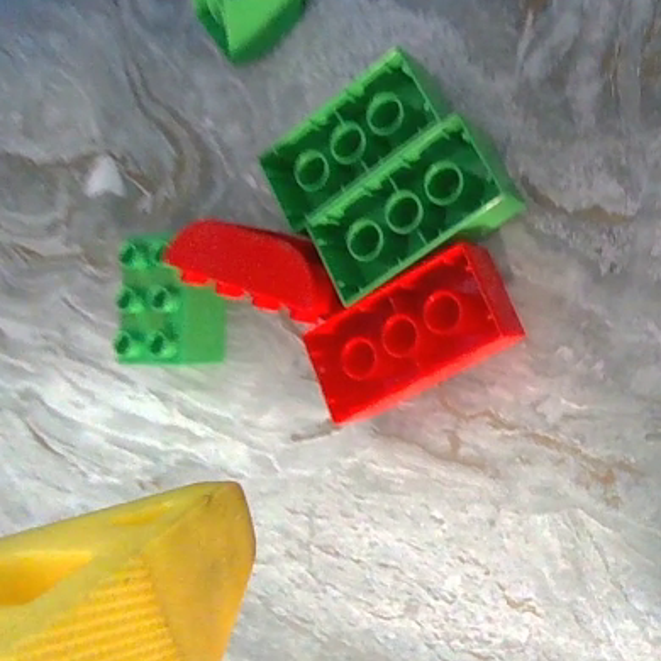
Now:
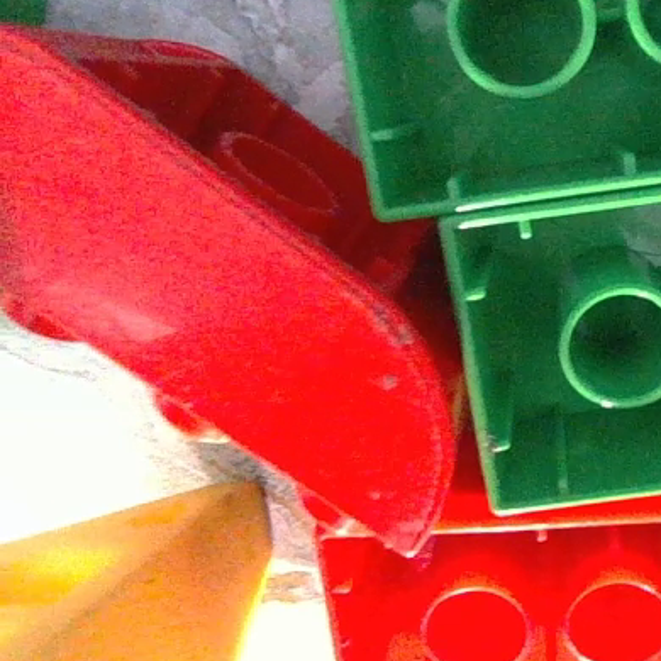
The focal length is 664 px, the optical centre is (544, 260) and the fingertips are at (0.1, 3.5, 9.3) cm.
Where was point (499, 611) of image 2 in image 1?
[363, 346]
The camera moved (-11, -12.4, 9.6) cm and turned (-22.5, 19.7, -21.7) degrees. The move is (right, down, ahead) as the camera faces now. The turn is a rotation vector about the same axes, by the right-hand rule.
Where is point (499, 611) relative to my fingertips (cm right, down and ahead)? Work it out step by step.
Match in image 1: (363, 346)
Lens distortion: small
With the camera's turn undone = (363, 346) rotated by (22.5, -19.7, 21.7) degrees = (95, -69)
Disparity in y = -69 - 611 = -680 px
Pixels from centre = -69 - 260 = -329 px
Depth = (focal length * move down - pixels from centre * move ahead) / disparity = (664 * (-12.4) - (-329) * 9.6) / (-680) = (-8233.6 - (-3158.4)) / (-680) = -5075.2 / (-680) = 7.5 cm
Right of the camera = (x - centre x) * depth / focal length = (499 - 544) * 7.5 / 664 = -0.5 cm
Down from the camera = (y - centre y) * depth / focal length = (611 - 260) * 7.5 / 664 = 4.0 cm
Offset = (right, down, depth) - fingertips = (-0.5, 4.0, 7.5) - (0.1, 3.5, 9.3) = (-0.6, 0.5, -1.8) cm
If I closed now, would that point be between the fingertips? yes
